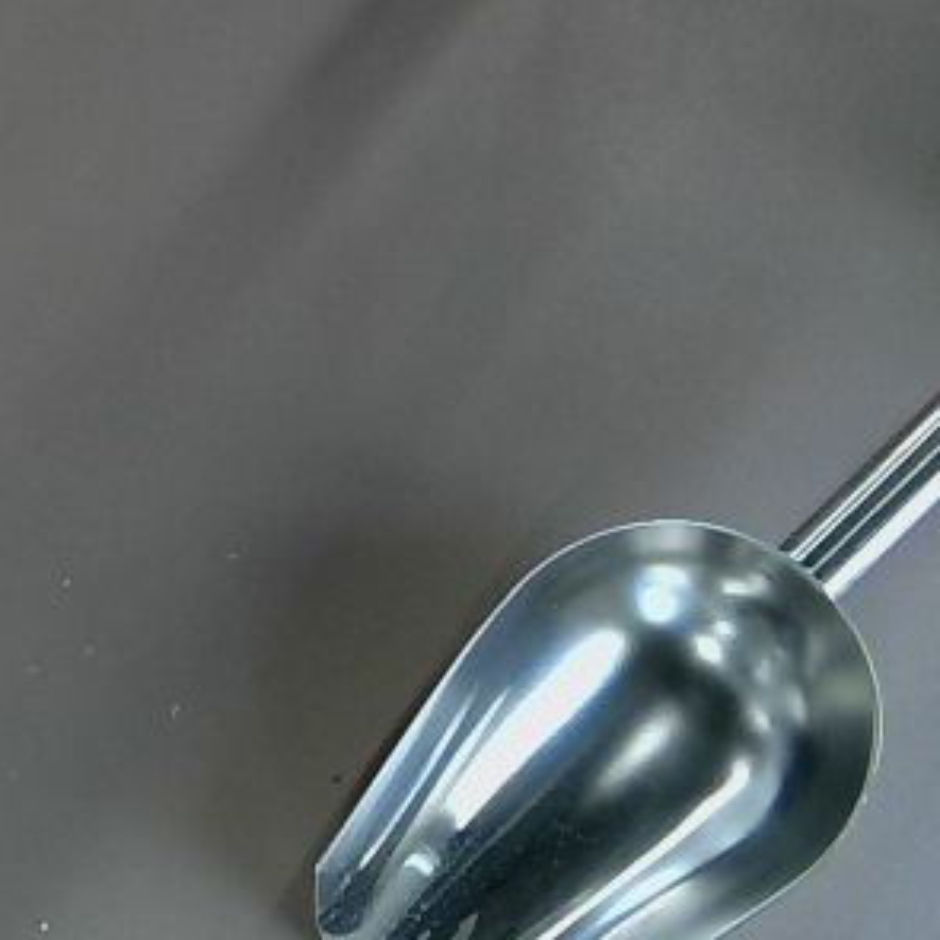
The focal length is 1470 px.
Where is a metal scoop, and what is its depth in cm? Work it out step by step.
Pixel: (600, 782)
Edges: (607, 531), (866, 790)
Size in pixels = √((866 - 607)² + (790 - 531)²) = 366 px
Physical size ≈ 8.6 cm
Distance from the camera = focal length × physical size / size in pixels = 1470 × 8.6 / 366 = 34.5 cm
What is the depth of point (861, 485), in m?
0.354
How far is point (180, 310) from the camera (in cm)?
39.4
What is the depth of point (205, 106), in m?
0.402
